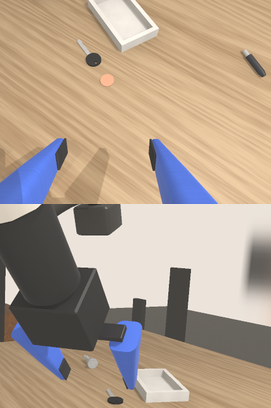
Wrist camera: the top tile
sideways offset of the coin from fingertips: left: 1.0 centimetres
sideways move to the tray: right: 1.2 centimetres
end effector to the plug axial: 15.4 centimetres
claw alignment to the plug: right: 20.8 centimetres and up: 4.5 centimetres
